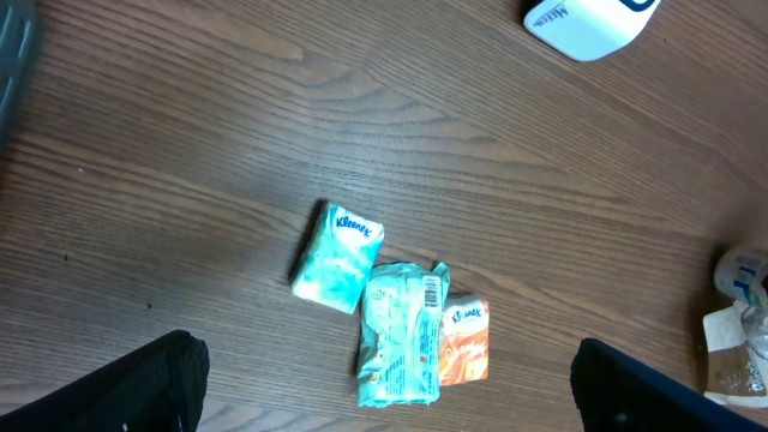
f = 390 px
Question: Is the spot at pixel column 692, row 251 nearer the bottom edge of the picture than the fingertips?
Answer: no

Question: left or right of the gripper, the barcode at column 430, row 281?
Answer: right

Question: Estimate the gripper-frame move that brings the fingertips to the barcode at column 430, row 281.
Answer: 3.8 centimetres right; 12.2 centimetres down; 20.2 centimetres forward

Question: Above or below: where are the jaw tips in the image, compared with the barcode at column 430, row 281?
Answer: below

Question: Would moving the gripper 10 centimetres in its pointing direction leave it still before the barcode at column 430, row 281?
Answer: yes

